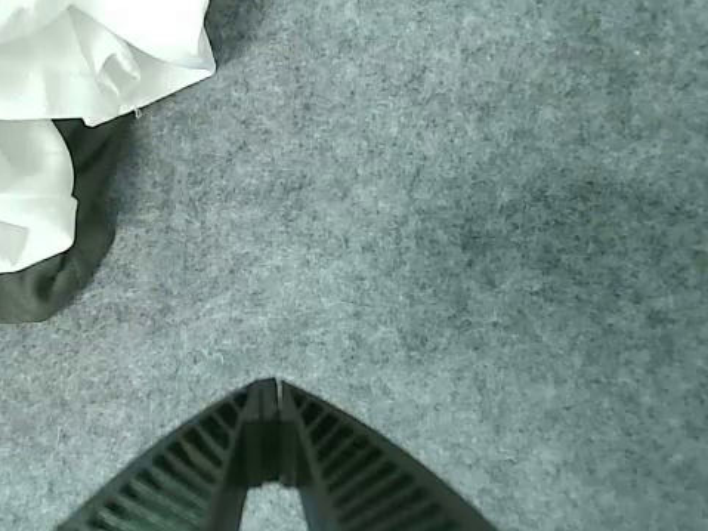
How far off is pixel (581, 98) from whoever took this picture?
21.5 cm
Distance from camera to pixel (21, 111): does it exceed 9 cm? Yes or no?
yes
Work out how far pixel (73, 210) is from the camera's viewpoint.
19.7 cm
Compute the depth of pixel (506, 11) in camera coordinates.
21.8 cm
